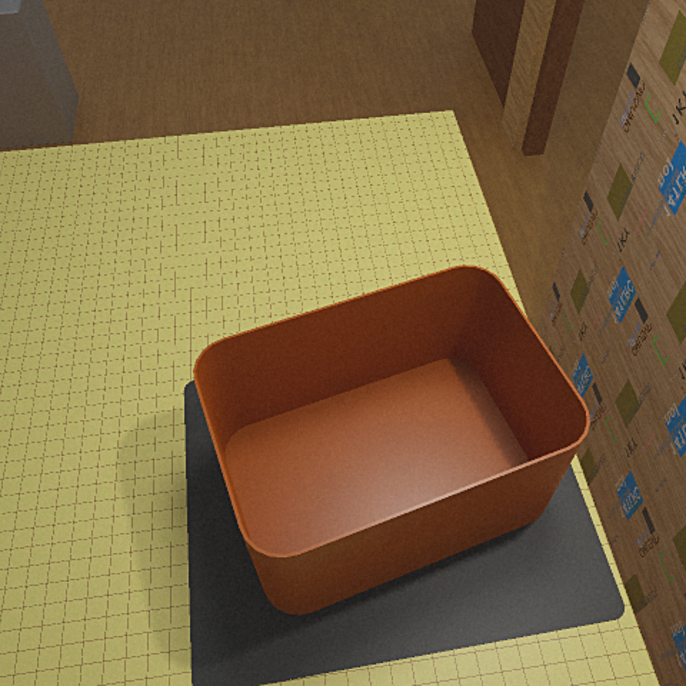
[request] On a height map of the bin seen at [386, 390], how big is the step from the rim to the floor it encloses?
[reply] 169 millimeters.
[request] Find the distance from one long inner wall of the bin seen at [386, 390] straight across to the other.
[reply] 220 millimeters.
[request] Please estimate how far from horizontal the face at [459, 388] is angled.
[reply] 0°.
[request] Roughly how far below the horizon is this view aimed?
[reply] 54°.
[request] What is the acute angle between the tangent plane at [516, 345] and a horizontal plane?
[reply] 90°.
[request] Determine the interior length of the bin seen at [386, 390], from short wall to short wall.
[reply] 314 millimeters.
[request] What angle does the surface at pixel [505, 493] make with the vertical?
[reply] 0°.
